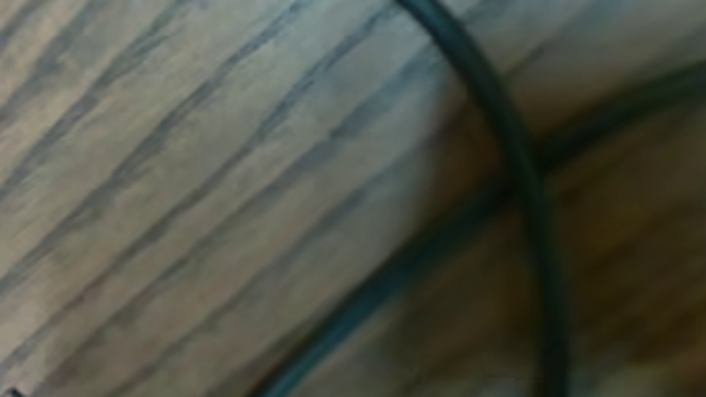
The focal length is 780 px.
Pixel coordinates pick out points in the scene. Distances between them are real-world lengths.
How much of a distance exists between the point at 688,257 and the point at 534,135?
26 mm

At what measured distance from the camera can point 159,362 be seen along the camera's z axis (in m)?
0.12

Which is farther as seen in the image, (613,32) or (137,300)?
(137,300)

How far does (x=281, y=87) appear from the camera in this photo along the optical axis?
110 mm

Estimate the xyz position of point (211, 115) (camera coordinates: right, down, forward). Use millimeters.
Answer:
(-20, -12, 113)

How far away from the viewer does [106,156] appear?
11.7 centimetres

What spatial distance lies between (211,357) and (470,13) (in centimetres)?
6.3

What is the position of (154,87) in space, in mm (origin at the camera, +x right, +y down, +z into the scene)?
(-29, -16, 114)

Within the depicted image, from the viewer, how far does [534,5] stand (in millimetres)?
101

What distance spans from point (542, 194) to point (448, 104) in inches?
0.70

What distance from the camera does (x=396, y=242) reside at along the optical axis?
0.362 feet

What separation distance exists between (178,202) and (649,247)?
6.7 cm

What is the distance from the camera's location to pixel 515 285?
10.8 centimetres

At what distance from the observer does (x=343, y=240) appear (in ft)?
0.37

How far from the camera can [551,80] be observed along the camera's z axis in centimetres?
10.2

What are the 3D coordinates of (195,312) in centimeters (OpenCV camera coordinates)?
(-2.4, 1.7, 11.9)

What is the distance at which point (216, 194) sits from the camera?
11.5 cm

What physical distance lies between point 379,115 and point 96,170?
0.04 m

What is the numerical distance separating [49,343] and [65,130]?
0.03 meters
